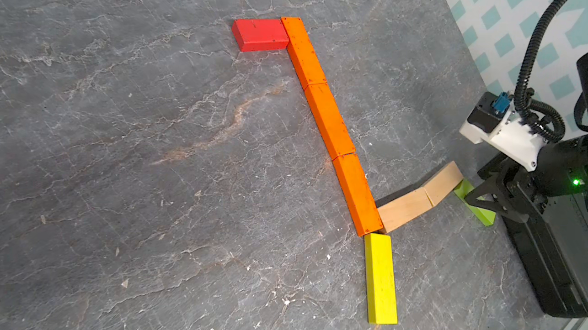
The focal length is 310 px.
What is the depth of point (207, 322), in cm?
25.3
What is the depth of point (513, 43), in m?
0.592
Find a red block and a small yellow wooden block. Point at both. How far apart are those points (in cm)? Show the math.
Red block: pixel (259, 34), depth ≈ 35.2 cm
Small yellow wooden block: pixel (378, 243), depth ≈ 34.2 cm
Offset across the image ≈ 26.1 cm
Depth offset = 35.2 - 34.2 = 1.0 cm
Distance = √(offset across the image² + depth offset²) = √(26.1² + 1.0²) = 26.1 cm
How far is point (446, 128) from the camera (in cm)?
49.4
